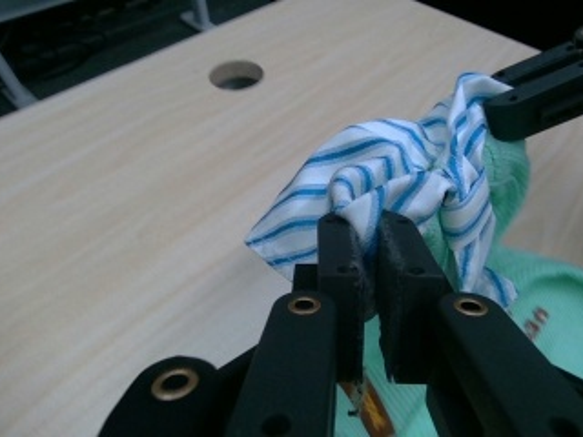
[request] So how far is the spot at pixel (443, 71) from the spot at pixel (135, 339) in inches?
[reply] 13.4 inches
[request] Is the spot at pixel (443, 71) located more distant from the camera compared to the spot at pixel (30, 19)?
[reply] no
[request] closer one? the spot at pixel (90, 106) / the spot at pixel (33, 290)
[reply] the spot at pixel (33, 290)
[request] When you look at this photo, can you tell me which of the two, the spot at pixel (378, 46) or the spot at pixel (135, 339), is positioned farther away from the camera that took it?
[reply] the spot at pixel (378, 46)
